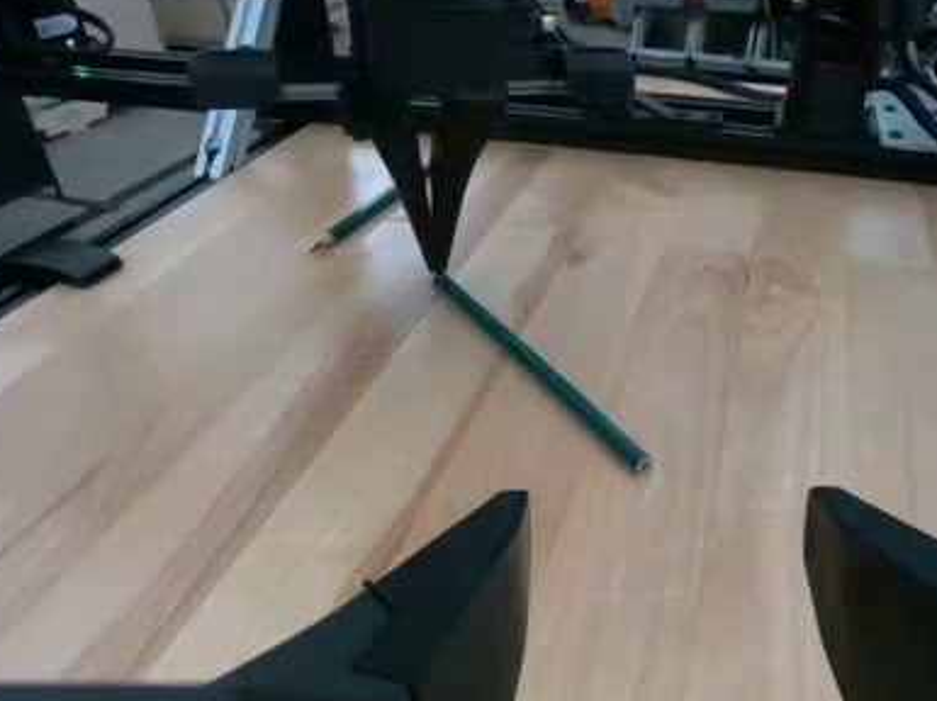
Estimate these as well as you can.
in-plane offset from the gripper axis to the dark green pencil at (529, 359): Left: 36 mm; down: 47 mm.
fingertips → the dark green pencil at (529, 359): 218 mm.
